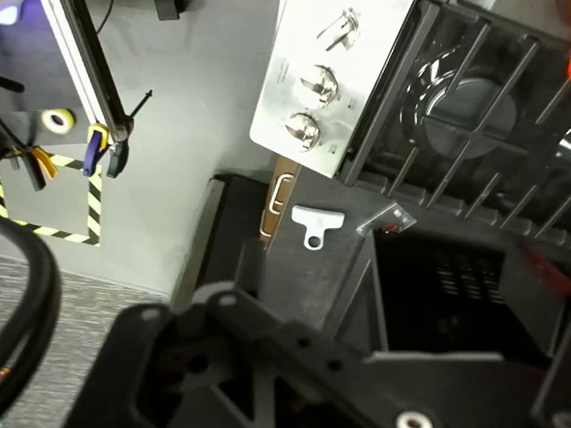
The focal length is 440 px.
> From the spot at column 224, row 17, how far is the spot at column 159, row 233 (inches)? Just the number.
41.8
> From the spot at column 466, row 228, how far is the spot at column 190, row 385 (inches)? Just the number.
28.2
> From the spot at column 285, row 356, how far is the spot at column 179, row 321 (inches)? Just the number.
1.5
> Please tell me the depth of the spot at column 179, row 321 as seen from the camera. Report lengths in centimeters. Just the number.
11.4
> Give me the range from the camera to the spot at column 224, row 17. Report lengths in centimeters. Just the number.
146.1
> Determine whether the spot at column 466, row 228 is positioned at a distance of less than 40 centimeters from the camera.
no
